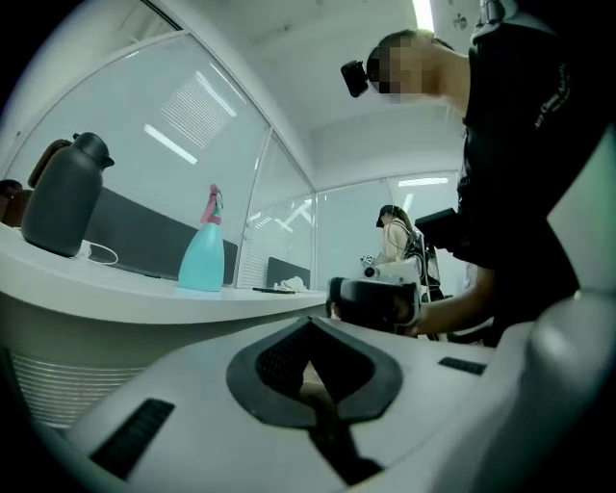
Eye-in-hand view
Prompt: what is distance of pixel (x=354, y=149) to the camera
I need it in feet. A rough figure will do. Digits only.
Response: 7

Prompt: what is distance of pixel (x=321, y=146) to the camera
I need it in feet. A rough figure will do. Digits only.
Response: 8

Prompt: what is distance of pixel (x=189, y=221) to the camera
I need it in feet. A rough figure will do. Digits only.
Response: 2

Prompt: what is distance of pixel (x=315, y=181) to the camera
I need it in feet. A rough figure will do. Digits only.
Response: 7

Prompt: what is distance of pixel (x=317, y=232) to the camera
I need it in feet. A rough figure will do. Digits only.
Response: 7

Prompt: what is distance of pixel (x=264, y=152) to the camera
I need it in feet. A rough figure will do. Digits only.
Response: 4

